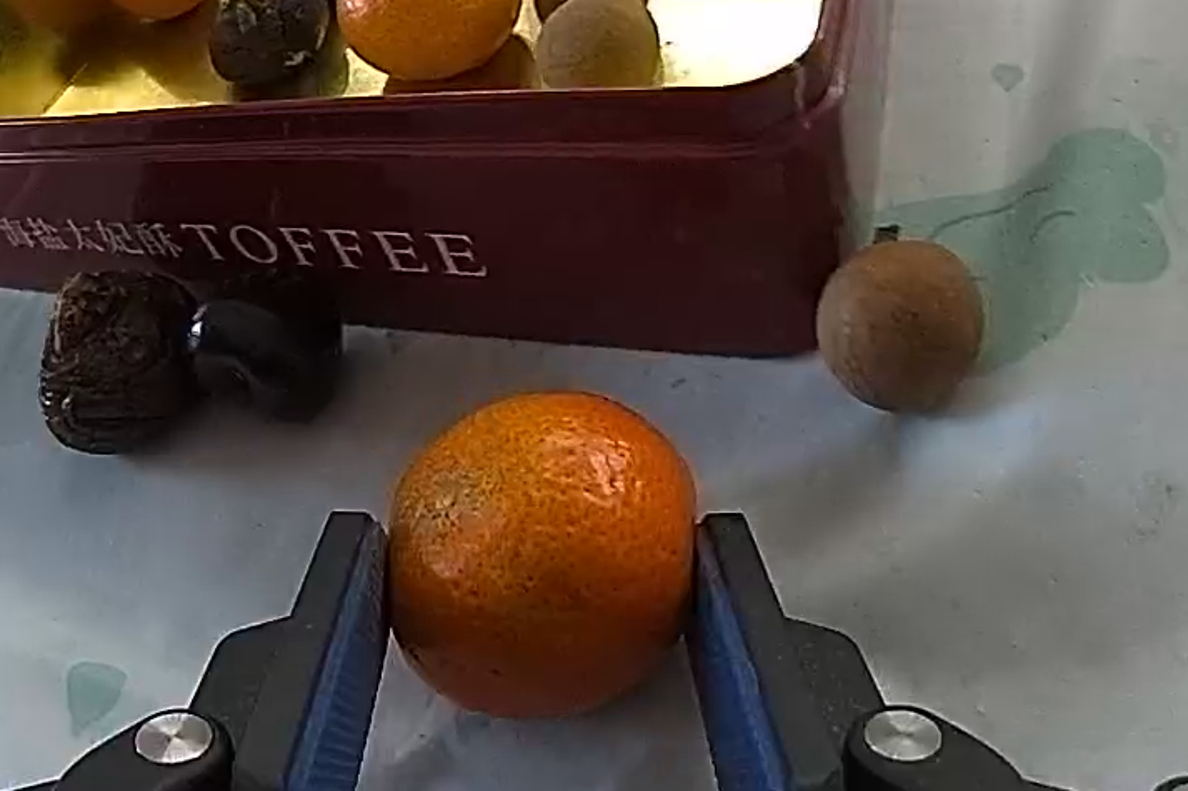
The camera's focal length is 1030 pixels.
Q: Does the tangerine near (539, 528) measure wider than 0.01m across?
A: Yes.
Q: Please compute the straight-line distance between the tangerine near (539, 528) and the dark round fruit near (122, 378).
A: Roughly 0.098m in a straight line.
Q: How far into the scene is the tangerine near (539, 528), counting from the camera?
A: It's about 0.104m away.
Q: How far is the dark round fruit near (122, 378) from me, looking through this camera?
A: About 0.169m.
